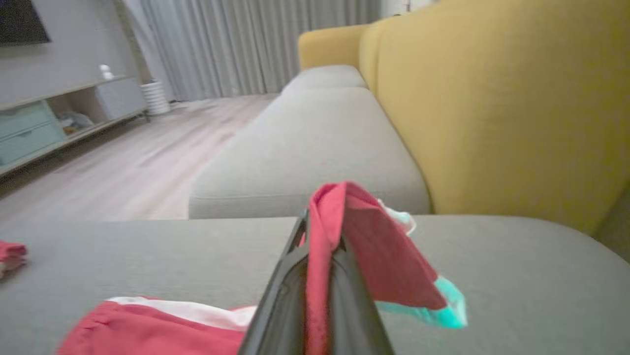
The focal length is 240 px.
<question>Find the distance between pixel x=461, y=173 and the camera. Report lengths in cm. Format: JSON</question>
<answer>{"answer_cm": 44.8}</answer>
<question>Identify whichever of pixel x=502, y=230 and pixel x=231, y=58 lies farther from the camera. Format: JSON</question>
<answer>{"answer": "pixel x=231, y=58"}</answer>
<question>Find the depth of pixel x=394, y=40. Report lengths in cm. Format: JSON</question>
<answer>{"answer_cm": 94.1}</answer>
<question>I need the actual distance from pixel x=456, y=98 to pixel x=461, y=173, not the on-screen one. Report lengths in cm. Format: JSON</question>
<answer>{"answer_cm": 13.7}</answer>
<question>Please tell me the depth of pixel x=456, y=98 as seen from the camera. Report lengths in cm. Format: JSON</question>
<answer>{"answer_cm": 43.6}</answer>
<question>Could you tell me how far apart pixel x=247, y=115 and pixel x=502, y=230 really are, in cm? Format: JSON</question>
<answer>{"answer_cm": 256.6}</answer>
